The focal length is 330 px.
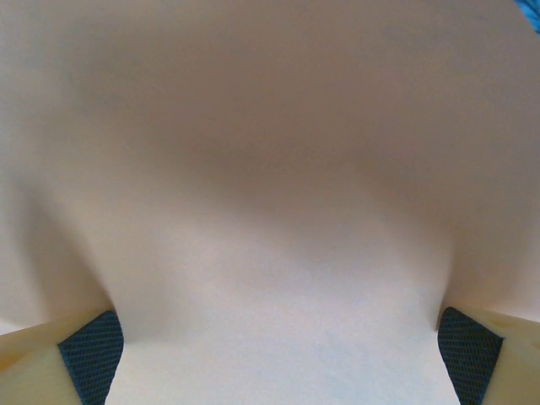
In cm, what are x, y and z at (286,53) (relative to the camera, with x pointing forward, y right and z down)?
(6.8, 0.3, -3.1)

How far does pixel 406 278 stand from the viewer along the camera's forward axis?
0.293ft

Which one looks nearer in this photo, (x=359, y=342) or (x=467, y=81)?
(x=467, y=81)

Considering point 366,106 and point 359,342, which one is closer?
point 366,106

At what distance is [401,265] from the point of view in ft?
0.288

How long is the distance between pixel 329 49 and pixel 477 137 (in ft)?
0.131

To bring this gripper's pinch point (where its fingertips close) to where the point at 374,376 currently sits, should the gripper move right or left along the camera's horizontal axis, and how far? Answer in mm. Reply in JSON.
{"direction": "right", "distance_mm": 30}

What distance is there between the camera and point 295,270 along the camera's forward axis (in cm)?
8.8

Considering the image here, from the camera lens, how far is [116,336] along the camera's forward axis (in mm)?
92

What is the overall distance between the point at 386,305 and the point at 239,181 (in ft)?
0.179

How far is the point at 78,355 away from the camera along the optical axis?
0.246 ft

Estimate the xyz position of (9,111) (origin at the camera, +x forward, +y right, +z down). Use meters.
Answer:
(0.072, -0.059, -0.020)

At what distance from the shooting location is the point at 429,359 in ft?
0.329

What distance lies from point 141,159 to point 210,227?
2.3 cm

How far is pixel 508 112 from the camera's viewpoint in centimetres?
7.3

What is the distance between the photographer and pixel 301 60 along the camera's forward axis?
69mm

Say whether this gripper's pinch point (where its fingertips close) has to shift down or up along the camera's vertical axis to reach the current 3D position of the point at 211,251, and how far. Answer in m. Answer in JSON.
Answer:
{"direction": "up", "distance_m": 0.022}

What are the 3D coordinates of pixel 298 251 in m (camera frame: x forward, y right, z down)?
(0.086, 0.007, 0.013)

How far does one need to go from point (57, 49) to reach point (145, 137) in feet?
0.080

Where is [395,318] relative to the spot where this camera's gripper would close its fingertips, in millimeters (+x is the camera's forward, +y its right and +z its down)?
(1, 33, -1)

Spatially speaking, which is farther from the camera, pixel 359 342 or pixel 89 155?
pixel 359 342

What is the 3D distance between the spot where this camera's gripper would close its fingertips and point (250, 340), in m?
0.011

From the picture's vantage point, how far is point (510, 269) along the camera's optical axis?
8.8cm

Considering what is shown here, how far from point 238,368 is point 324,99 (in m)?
0.082

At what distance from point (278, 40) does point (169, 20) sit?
2.2 cm
